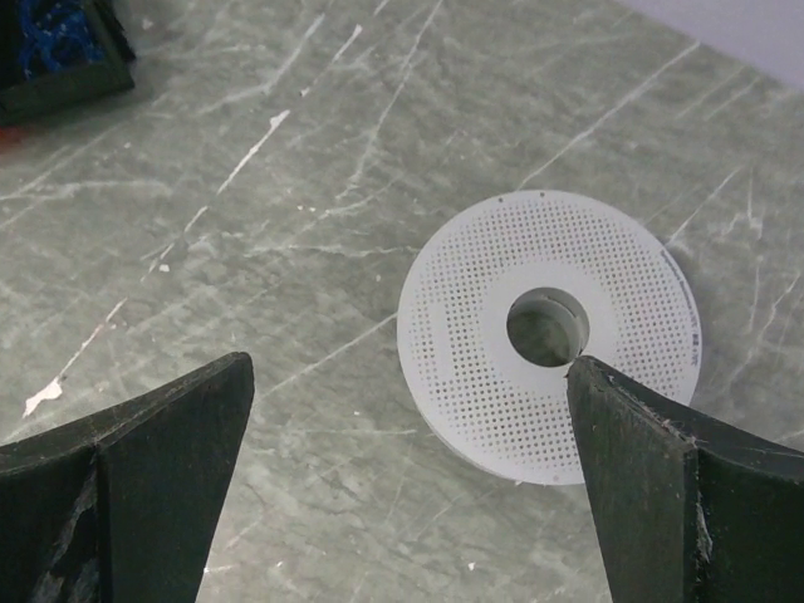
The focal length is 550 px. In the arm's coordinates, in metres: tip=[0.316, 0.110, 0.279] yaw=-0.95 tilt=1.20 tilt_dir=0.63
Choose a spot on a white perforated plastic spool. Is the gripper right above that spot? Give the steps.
White perforated plastic spool: pixel (540, 239)
Spot straight below the gripper: (433, 443)
Gap right in the picture ≈ 0.076 m
Gap up in the picture ≈ 0.132 m
Picture right, in the arm's axes = (cos(yaw), sin(yaw)) = (cos(-0.95), sin(-0.95)) = (0.582, -0.813)
Picture up, in the arm's axes = (-sin(yaw), cos(yaw)) = (0.813, 0.582)
Move = gap right × picture right + gap up × picture up = 0.076 × (0.582, -0.813) + 0.132 × (0.813, 0.582) = (0.152, 0.015) m
Goal = tip + move = (0.316, 0.110) + (0.152, 0.015) = (0.468, 0.125) m
Distance to move = √(0.152² + 0.015²) = 0.153 m
Lined up (within 0.02 m)? 0.153 ≥ 0.02, so no
